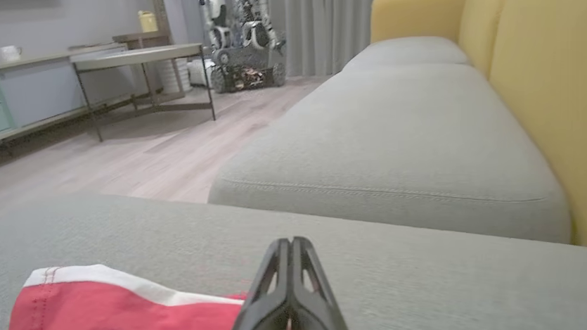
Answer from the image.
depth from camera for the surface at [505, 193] 468 millimetres.
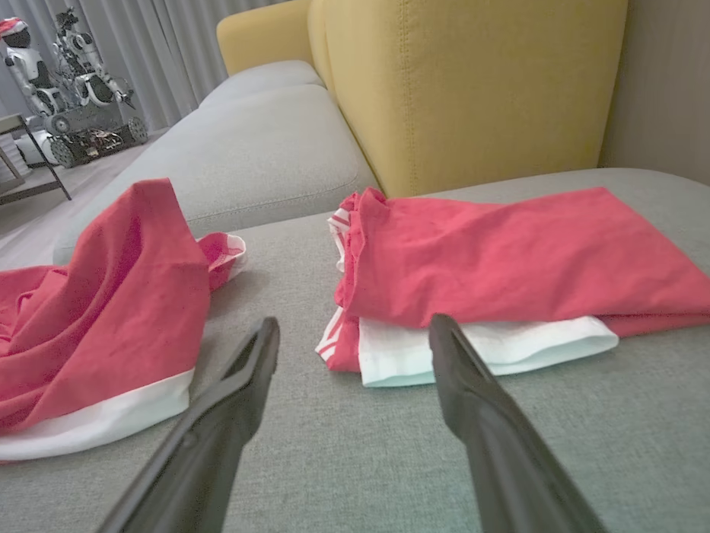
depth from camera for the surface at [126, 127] 2928 millimetres.
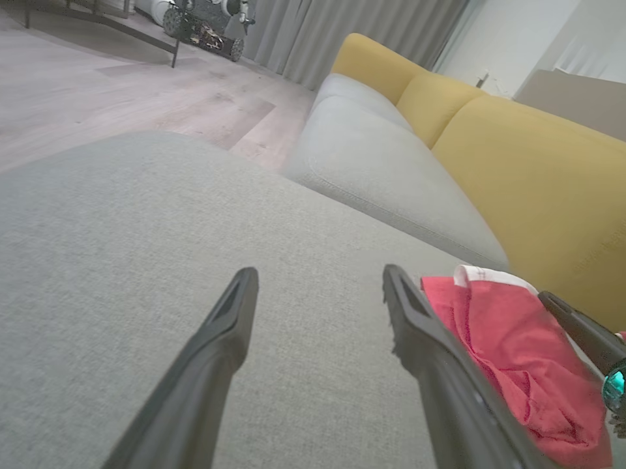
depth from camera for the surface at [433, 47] 3285 millimetres.
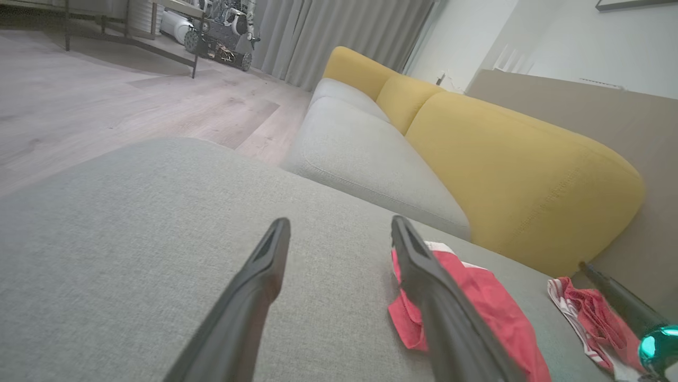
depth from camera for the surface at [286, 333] 209 millimetres.
